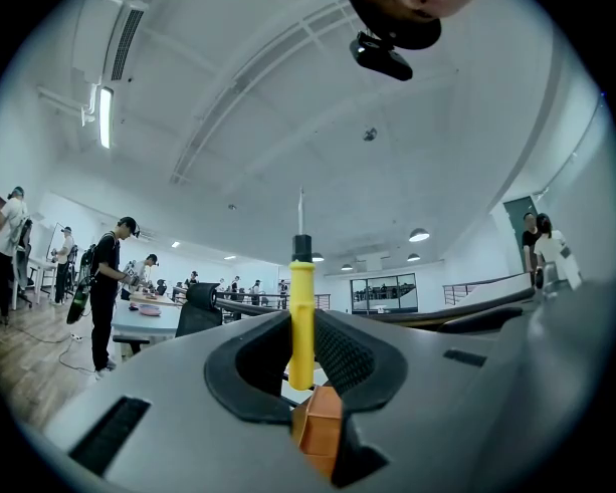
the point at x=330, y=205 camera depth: 161.2 inches
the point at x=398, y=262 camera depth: 254.4 inches
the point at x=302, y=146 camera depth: 94.0 inches
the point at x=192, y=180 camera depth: 113.9 inches
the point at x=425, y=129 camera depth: 69.8 inches
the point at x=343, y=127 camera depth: 79.0 inches
